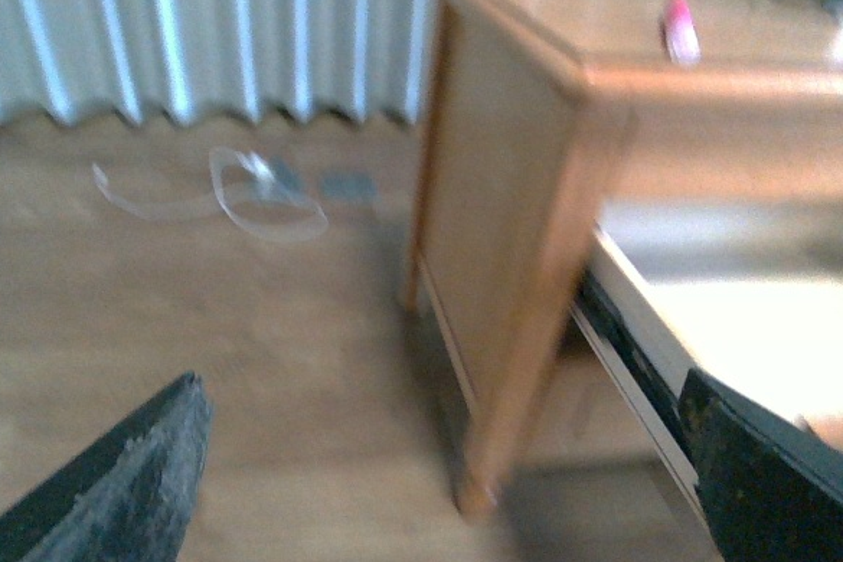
What planar move lines the claw up with the pink marker, no forward motion?
right by 17.0 centimetres, up by 2.2 centimetres
How much distance separates the camera from the pink marker?
34.2 centimetres
